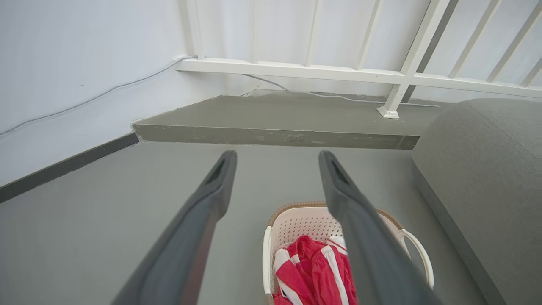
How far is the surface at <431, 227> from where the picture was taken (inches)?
Roughly 22.1 inches.
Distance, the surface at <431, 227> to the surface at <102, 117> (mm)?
About 1026 millimetres.
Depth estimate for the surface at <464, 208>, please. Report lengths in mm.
Estimated at 446 millimetres.
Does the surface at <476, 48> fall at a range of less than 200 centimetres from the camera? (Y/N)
Y
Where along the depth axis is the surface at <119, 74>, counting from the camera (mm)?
Roughly 606 millimetres from the viewpoint.
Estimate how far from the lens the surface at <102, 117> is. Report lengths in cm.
Maybe 63.2 centimetres.
